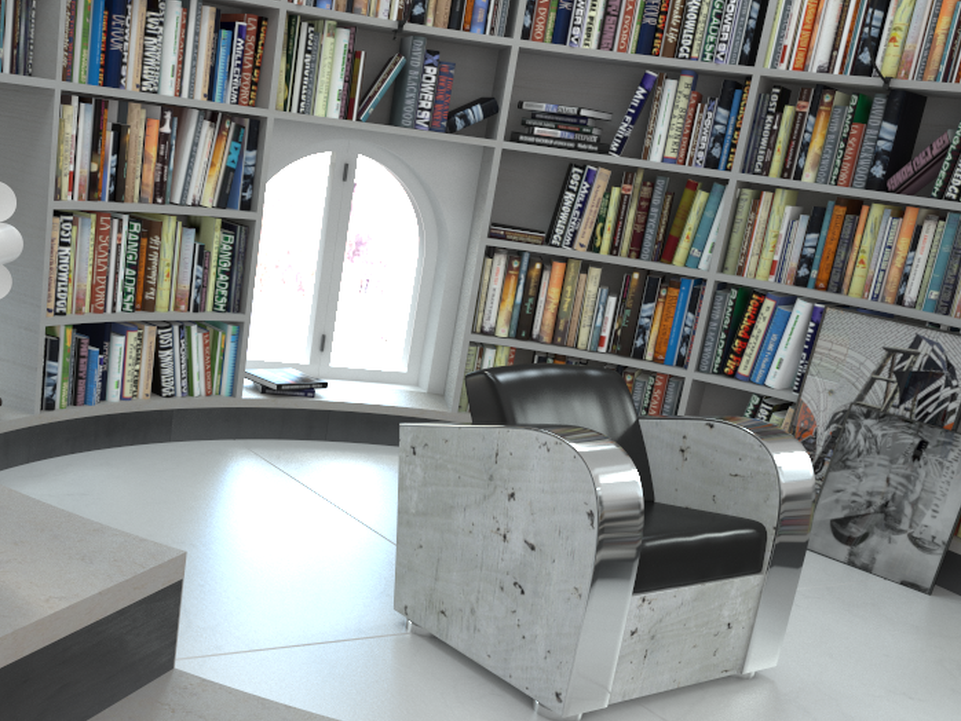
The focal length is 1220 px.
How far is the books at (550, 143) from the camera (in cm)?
496.2
